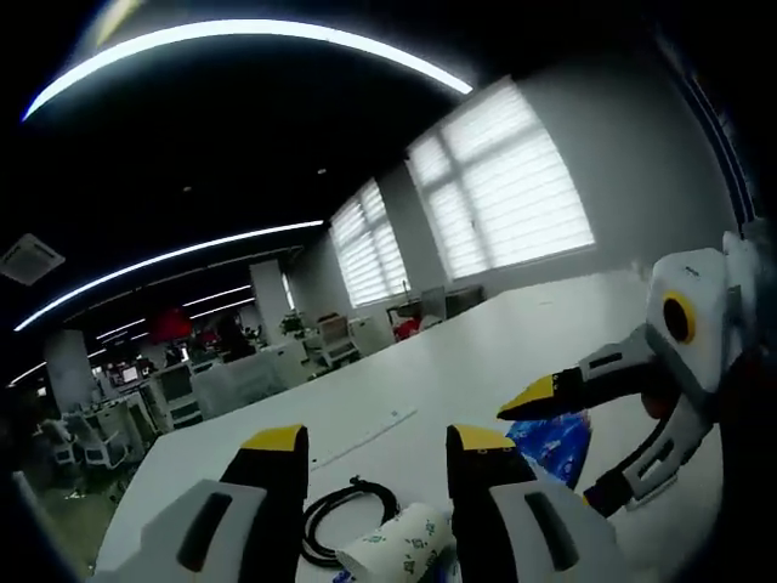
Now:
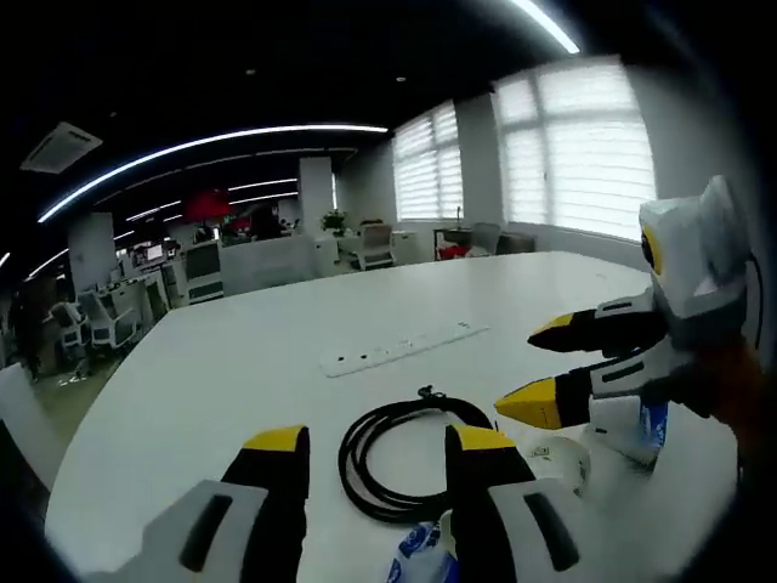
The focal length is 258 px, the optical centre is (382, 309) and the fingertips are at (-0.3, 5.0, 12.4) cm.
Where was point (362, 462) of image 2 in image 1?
[311, 536]
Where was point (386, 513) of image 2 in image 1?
[328, 562]
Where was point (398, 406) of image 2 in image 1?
[336, 494]
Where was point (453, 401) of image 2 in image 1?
[373, 485]
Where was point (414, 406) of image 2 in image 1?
[348, 491]
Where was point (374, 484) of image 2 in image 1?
[321, 548]
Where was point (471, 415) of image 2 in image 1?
[389, 499]
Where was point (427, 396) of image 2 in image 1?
[356, 483]
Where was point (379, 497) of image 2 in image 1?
[324, 555]
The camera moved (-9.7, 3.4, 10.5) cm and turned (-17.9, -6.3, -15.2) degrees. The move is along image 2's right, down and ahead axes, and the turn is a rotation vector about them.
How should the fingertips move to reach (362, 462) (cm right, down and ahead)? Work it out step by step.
Same point in image 1: (311, 536)
Lens distortion: too large to triangulate
Depth ≈ 18.8 cm
Right of the camera ≈ -1.7 cm
Down from the camera ≈ 12.7 cm
From the fingertips = (right, down, depth) - fingertips = (-1.7, 12.7, 18.8) - (-0.3, 5.0, 12.4) = (-1.4, 7.7, 6.4) cm
Would closing now pinch that exact spot? no
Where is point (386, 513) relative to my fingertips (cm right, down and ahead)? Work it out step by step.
Same point in image 1: (328, 562)
Lens distortion: too large to triangulate
Depth ≈ 13.8 cm
Right of the camera ≈ 0.3 cm
Down from the camera ≈ 14.1 cm
From the fingertips = (right, down, depth) - fingertips = (0.3, 14.1, 13.8) - (-0.3, 5.0, 12.4) = (0.6, 9.1, 1.4) cm
Would closing now pinch that exact spot? no
